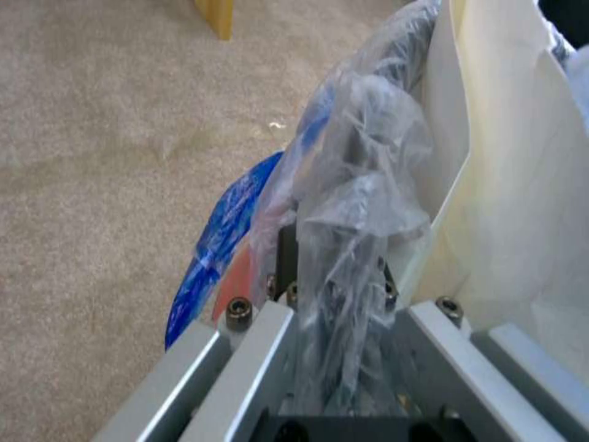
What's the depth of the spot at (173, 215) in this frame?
approx. 45.0 cm

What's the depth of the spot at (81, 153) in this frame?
approx. 45.5 cm

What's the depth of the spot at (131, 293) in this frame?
approx. 37.2 cm

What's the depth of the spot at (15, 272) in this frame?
approx. 34.3 cm

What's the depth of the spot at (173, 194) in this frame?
approx. 47.0 cm

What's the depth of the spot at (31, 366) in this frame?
approx. 30.2 cm

